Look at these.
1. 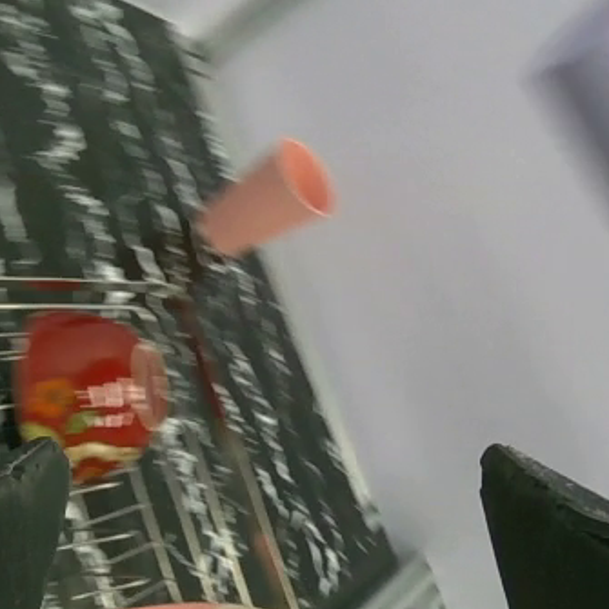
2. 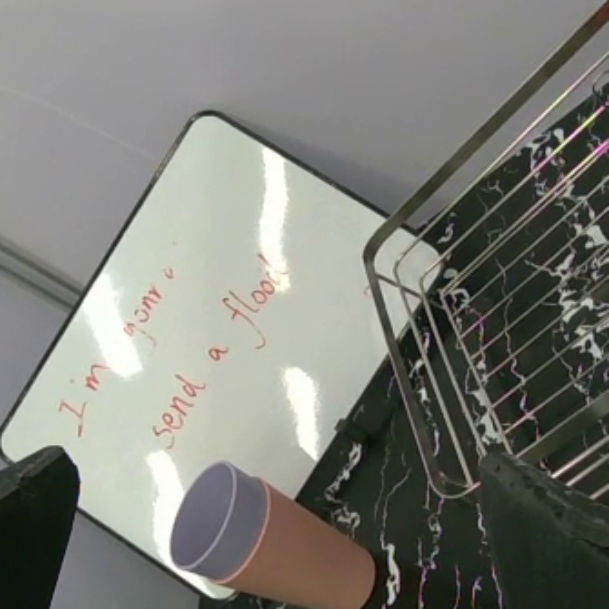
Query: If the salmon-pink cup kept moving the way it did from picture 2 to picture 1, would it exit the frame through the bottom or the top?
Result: the top
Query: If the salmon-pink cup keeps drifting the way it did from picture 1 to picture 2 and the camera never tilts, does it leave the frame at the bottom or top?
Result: bottom
